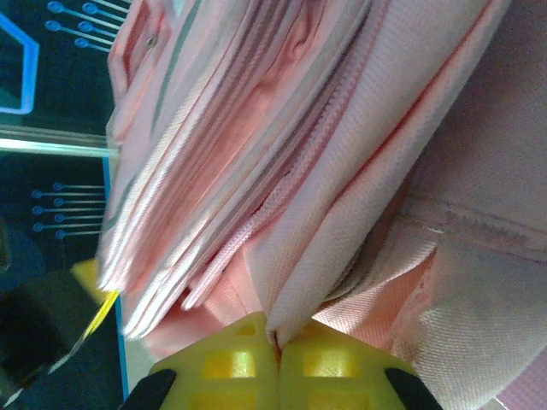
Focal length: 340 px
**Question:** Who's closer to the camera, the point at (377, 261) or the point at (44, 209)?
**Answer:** The point at (377, 261).

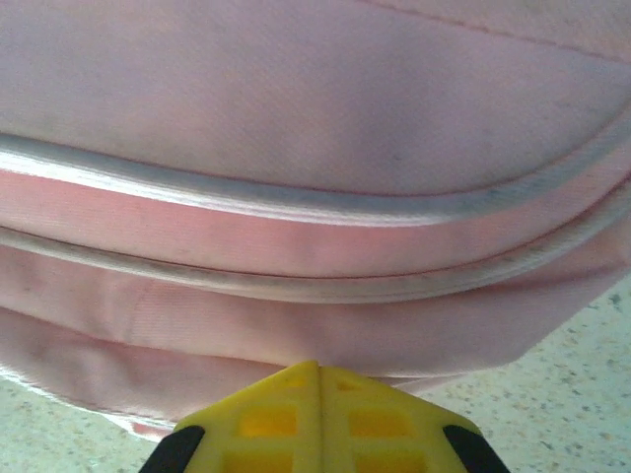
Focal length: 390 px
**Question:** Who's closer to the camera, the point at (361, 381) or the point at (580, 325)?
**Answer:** The point at (361, 381).

